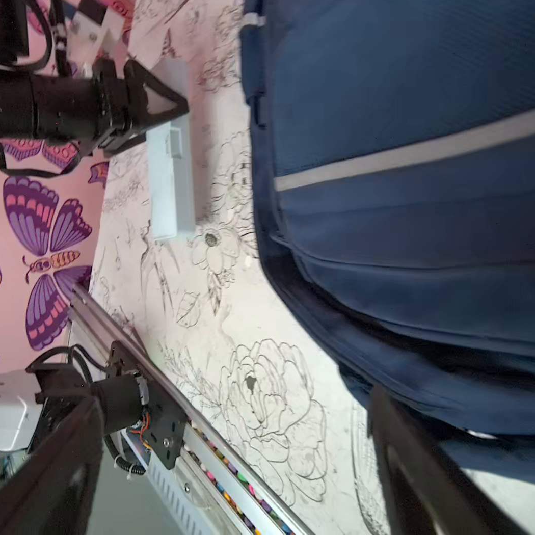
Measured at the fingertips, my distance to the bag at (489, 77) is 15 cm.
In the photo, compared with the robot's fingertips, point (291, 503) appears lower.
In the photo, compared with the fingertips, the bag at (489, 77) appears higher.
